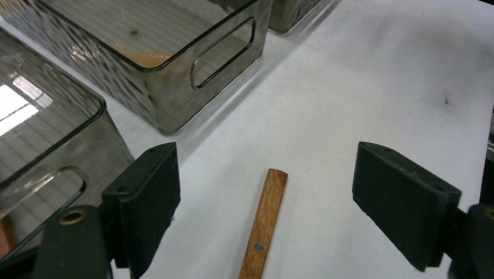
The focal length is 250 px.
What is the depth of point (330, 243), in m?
0.183
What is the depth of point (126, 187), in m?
0.066
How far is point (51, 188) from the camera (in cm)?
18.2
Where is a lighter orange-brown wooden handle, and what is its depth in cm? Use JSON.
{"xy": [263, 229], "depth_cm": 17.4}
